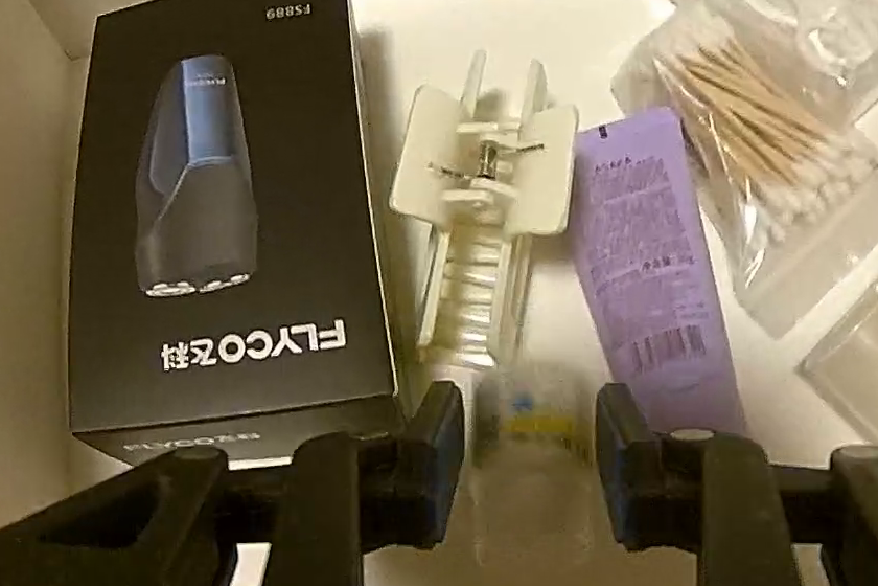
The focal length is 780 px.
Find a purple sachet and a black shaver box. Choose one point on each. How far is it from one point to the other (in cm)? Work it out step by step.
Purple sachet: pixel (639, 237), depth ≈ 21.1 cm
Black shaver box: pixel (226, 302), depth ≈ 16.8 cm
Difference across the image ≈ 10.0 cm
Depth difference = 21.1 − 16.8 = 4.3 cm
Distance = √(difference across the image² + depth difference²) = √(10.0² + 4.3²) = 10.9 cm
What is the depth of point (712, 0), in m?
0.251
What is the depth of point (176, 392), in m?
0.159
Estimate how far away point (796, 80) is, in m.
0.236
